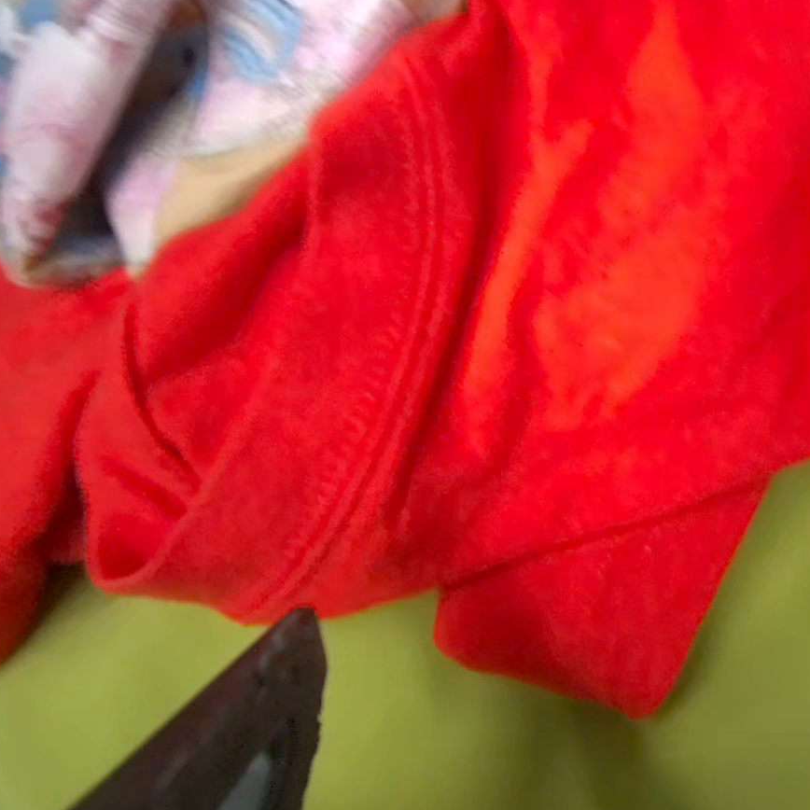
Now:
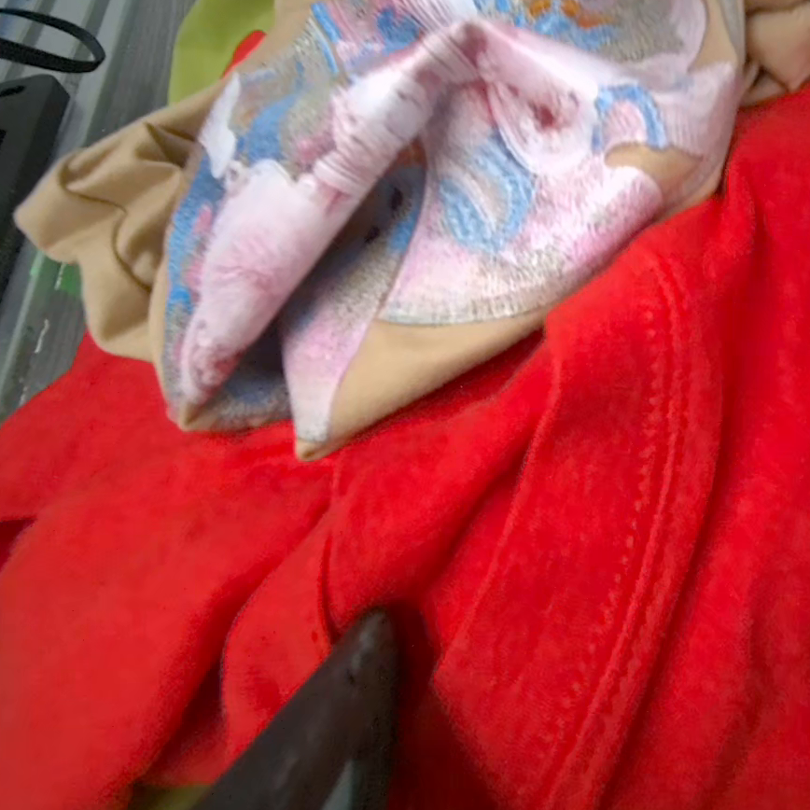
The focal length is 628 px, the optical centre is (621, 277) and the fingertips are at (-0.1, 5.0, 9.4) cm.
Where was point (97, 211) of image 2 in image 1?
out of view
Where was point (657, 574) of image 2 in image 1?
[432, 298]
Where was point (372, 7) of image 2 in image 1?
out of view
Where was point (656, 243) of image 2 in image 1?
[406, 48]
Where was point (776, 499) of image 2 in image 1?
[529, 239]
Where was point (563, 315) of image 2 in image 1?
[323, 110]
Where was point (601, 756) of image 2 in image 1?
[402, 429]
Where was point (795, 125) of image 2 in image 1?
out of view
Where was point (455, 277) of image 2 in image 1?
[245, 109]
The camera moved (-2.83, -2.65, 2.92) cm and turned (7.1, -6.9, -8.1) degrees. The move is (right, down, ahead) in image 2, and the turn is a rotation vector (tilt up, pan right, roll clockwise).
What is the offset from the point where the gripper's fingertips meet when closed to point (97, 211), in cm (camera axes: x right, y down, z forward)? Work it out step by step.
In image 1: out of view, so can't triangulate
Depth by eye ~ 15.7 cm
Right of the camera = (x - centre x) * depth / focal length = (97 - 621) * 15.7 / 628 = -13.1 cm
Down from the camera = (y - centre y) * depth / focal length = (211 - 277) * 15.7 / 628 = -1.7 cm
From the fingertips = (right, down, depth) - fingertips = (-13.1, -1.7, 15.7) - (-0.1, 5.0, 9.4) = (-13.0, -6.7, 6.3) cm
Would the fingertips close on that exact spot? no
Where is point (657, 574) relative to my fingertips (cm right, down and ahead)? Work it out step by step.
In image 1: (432, 298)
Lens distortion: small
Without the rotation = (432, 298) rotated by (-7.1, 6.9, 8.1) degrees = (504, 354)
Shift in y = 354 - 574 = -220 px
Pixels from centre = 354 - 277 = 77 px
Depth = (focal length * move down - pixels from centre * move ahead) / shift = (628 * (-2.65) - 77 * 2.92) / (-220) = (-1664.2 - 224.84) / (-220) = -1889.04 / (-220) = 8.6 cm
Right of the camera ~ 0.5 cm
Down from the camera ~ 3.8 cm
From the fingertips = (right, down, depth) - fingertips = (0.5, 3.8, 8.6) - (-0.1, 5.0, 9.4) = (0.6, -1.2, -0.8) cm
Would the fingertips close on that exact spot? maybe
